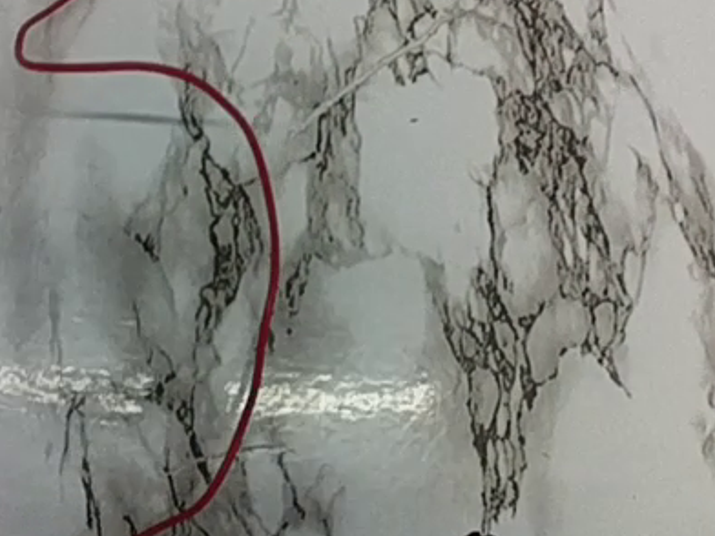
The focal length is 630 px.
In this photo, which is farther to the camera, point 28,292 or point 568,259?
point 568,259

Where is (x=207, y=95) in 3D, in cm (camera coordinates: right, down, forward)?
(-3.7, -4.4, 15.2)

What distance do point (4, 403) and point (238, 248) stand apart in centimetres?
6.8

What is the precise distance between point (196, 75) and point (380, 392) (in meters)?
0.09

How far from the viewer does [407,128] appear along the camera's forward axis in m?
0.16

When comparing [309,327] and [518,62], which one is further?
[518,62]

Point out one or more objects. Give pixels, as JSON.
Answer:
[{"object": "red cable", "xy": [274, 265]}]

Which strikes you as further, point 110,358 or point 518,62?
point 518,62

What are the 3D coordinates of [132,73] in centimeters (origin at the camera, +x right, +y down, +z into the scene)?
(-5.6, -5.0, 14.7)

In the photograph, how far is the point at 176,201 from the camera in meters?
0.15

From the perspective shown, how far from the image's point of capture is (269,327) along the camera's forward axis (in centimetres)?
14.8

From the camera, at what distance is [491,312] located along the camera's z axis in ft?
0.54

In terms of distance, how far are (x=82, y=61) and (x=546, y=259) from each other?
5.30 inches

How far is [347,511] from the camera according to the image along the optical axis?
0.15 metres

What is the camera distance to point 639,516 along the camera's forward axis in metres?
0.17

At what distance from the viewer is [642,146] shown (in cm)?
18.6

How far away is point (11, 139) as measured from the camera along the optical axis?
0.450 feet

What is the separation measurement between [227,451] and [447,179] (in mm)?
89
